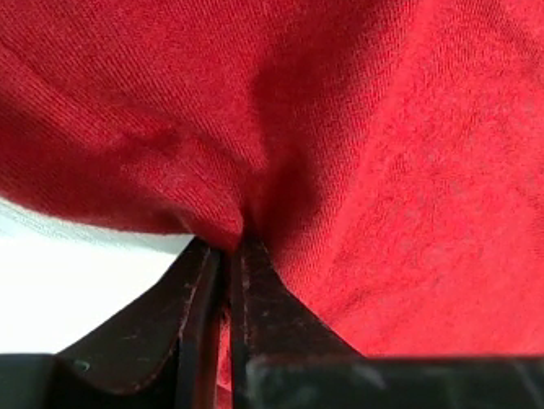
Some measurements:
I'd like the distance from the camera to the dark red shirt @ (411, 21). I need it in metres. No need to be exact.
0.12 m

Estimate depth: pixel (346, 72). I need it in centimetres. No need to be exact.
12 cm

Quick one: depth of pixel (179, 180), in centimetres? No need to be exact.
12 cm

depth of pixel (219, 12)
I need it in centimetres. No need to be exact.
10 cm

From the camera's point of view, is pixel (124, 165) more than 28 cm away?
no

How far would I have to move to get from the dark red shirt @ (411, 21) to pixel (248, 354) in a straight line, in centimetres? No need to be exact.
7 cm

